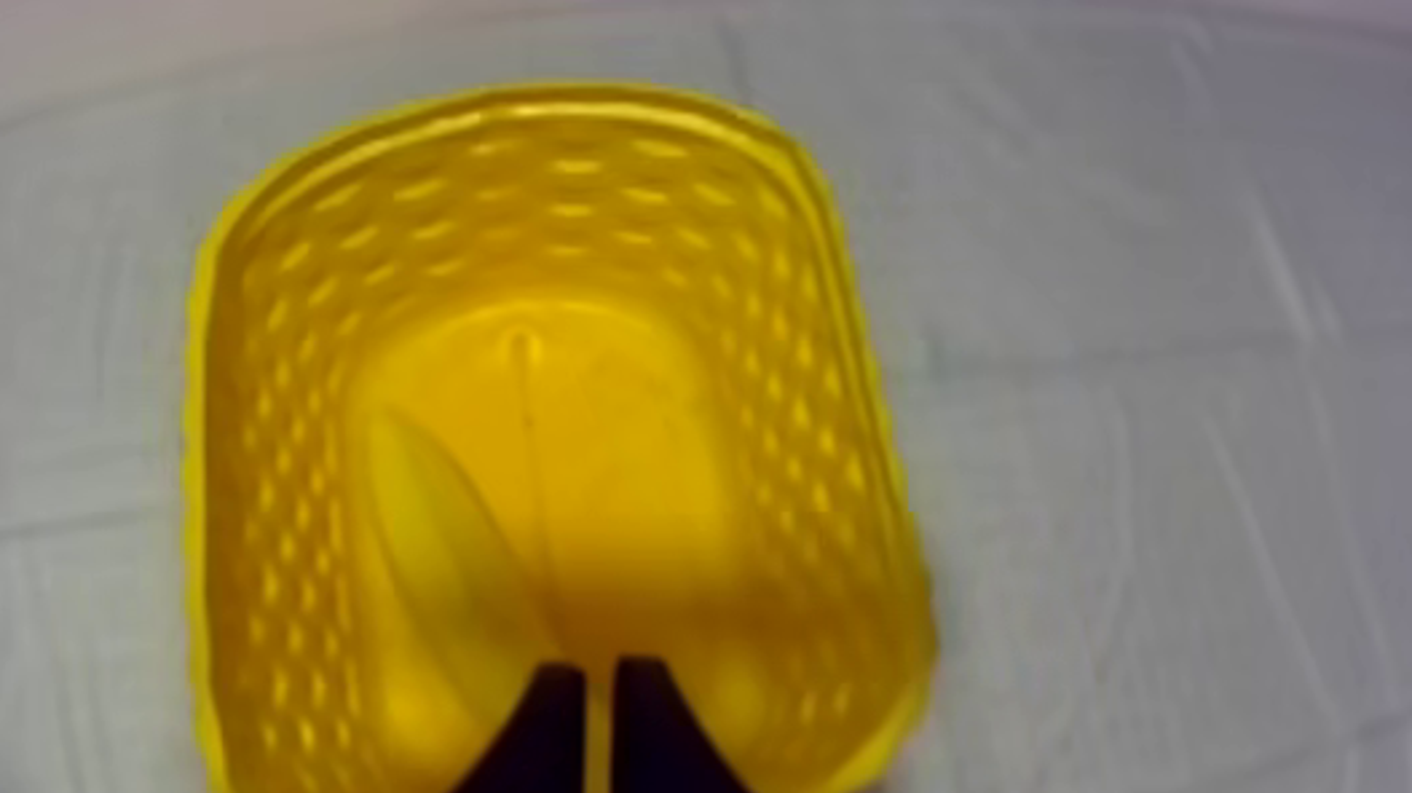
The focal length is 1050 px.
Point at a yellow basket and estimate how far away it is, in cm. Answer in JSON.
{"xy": [542, 459], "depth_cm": 36.2}
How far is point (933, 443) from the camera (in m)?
0.372
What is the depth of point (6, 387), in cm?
36.2
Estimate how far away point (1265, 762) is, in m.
0.342
